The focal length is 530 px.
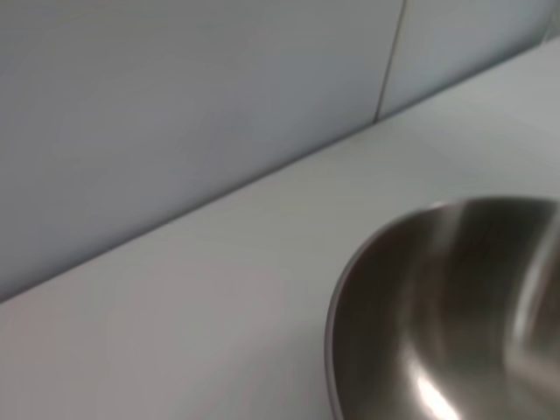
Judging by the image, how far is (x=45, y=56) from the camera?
0.26 metres

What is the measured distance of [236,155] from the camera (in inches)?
15.45

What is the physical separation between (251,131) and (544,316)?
0.725 ft

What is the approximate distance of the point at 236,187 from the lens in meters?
0.41

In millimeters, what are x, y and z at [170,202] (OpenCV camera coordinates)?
(-73, -7, 376)

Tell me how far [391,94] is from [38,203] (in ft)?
1.07

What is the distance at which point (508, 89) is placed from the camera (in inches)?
22.18

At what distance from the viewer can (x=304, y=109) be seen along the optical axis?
0.41 meters

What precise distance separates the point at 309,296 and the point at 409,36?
25.7cm

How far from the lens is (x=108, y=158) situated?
0.32 meters

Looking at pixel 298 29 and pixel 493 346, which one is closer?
pixel 493 346

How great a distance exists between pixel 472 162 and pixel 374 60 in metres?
0.12

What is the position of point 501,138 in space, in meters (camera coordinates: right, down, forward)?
(0.207, -0.067, 0.489)

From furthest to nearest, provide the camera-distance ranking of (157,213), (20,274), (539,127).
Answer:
(539,127) → (157,213) → (20,274)

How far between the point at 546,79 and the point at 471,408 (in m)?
0.45

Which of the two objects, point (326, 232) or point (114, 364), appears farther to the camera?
point (326, 232)

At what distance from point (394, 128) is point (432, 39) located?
8.9cm

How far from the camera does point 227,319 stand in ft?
1.03

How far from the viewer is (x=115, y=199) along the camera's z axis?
341mm

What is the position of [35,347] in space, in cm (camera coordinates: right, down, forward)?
(-13.0, 7.4, 29.3)

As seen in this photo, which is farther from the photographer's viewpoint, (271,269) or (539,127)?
(539,127)

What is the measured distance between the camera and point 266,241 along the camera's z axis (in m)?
0.37

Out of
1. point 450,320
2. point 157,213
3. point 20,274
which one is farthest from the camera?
point 157,213
